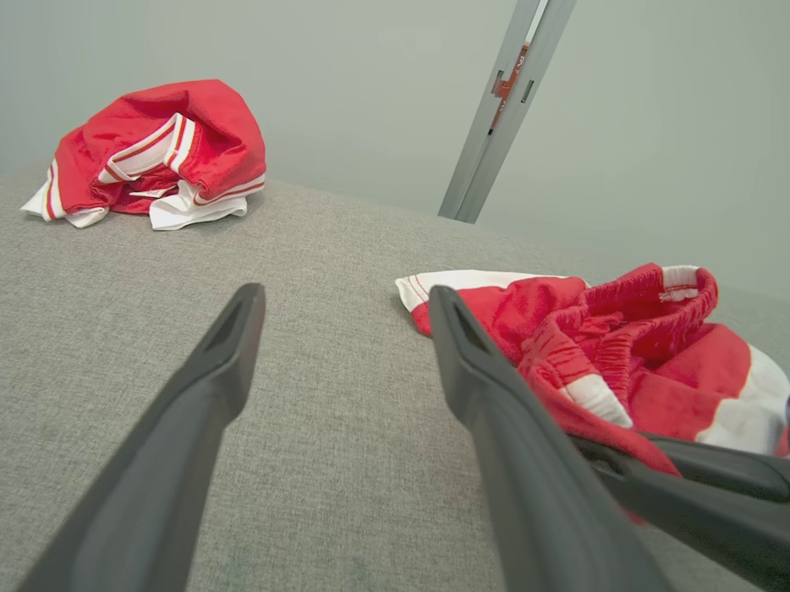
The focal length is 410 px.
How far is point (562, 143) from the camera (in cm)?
68.5
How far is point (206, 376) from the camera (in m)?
0.074
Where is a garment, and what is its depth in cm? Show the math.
Position in the image: (162, 159)
Edges: (44, 183), (261, 138)
Size in pixels = √((261 - 44)² + (183 - 138)²) = 222 px
True size ≈ 17.9 cm
Depth = focal length × true size / size in pixels = 410 × 17.9 / 222 = 33.1 cm
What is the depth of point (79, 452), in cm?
17.8
